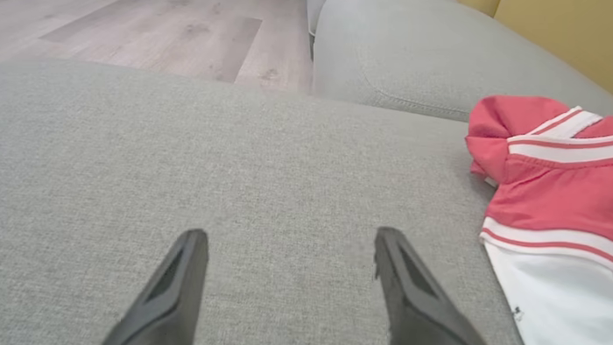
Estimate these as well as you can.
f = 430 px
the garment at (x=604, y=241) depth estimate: 24.7 centimeters
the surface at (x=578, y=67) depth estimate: 107.1 centimeters
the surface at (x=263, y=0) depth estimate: 280.1 centimeters
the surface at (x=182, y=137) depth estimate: 32.8 centimeters
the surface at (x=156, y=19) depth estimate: 198.3 centimeters
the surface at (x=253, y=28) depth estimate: 215.8 centimeters
